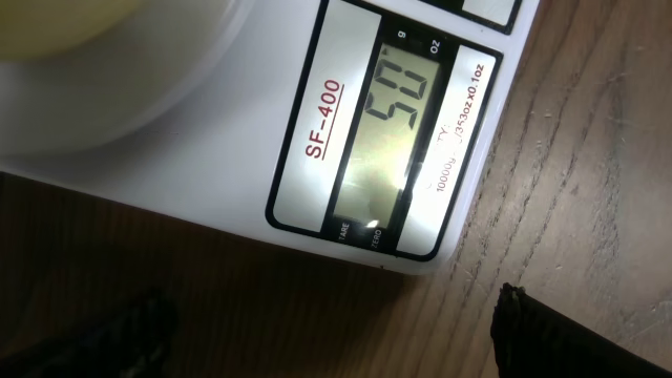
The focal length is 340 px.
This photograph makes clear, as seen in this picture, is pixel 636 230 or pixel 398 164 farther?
pixel 636 230

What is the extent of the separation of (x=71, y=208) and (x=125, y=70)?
69 millimetres

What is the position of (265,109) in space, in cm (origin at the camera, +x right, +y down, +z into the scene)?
(-2.0, -2.2, 9.5)

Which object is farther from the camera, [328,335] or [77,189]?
[328,335]

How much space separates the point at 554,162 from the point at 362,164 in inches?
2.93

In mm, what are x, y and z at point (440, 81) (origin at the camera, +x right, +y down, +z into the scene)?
(31, -32, 101)

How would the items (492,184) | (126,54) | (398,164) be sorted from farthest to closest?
(492,184) → (398,164) → (126,54)

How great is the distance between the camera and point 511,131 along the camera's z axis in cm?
12.1

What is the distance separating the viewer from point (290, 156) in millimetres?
98

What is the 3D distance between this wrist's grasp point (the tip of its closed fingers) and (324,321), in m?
0.037

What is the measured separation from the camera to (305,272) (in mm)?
126

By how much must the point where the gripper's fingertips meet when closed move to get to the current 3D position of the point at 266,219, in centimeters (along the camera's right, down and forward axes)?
(-2.0, -2.5, 0.5)

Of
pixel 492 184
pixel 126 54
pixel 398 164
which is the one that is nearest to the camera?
pixel 126 54

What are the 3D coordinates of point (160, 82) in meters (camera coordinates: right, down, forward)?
(-0.044, -0.027, 0.084)

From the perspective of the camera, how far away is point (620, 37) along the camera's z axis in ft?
0.384

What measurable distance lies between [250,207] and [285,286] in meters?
0.041

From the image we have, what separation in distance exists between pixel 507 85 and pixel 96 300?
6.35 inches

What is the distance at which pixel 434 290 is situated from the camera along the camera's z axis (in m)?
0.128

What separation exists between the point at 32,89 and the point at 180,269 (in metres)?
0.071

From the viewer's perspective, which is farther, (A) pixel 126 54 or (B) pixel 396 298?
(B) pixel 396 298

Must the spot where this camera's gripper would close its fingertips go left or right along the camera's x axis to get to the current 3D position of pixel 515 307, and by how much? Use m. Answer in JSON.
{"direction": "right", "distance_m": 0.048}

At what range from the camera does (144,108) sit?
0.086 meters

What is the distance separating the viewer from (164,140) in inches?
3.71

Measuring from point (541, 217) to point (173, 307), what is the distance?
0.141m

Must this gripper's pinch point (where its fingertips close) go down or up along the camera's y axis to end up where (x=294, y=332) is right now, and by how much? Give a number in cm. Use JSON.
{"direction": "down", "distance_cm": 2.0}

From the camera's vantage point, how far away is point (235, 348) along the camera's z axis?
0.424 ft

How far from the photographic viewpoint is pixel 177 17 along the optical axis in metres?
0.079
